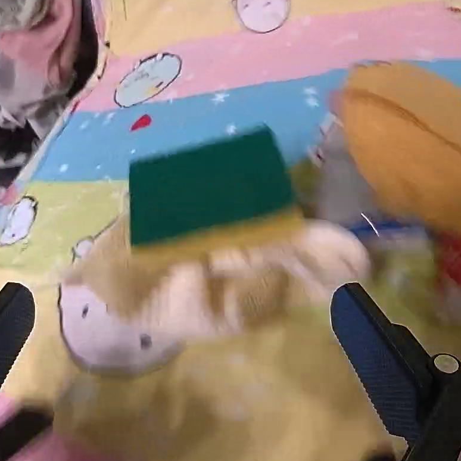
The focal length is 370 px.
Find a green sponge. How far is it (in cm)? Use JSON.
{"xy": [224, 193], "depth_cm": 19.0}
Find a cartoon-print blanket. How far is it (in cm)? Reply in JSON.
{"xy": [217, 460], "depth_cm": 16.1}
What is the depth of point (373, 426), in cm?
13.7
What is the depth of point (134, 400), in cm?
20.8
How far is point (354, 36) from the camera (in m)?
0.335
